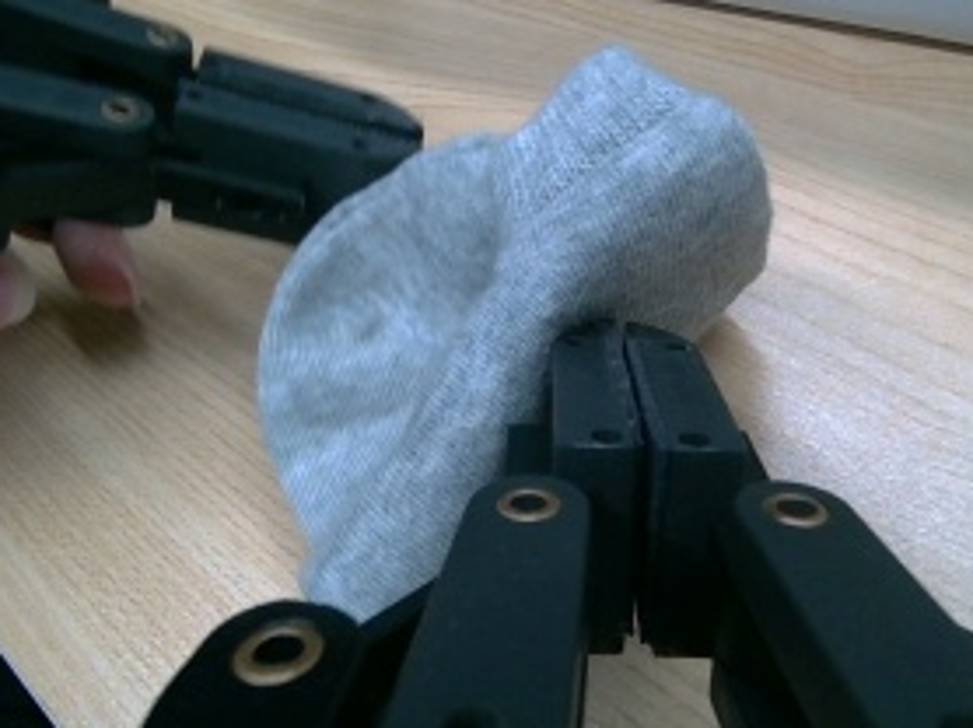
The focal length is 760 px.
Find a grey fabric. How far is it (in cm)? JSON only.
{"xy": [558, 225], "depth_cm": 8.4}
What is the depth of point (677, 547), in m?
0.07
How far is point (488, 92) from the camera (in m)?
0.19
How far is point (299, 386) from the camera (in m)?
0.10
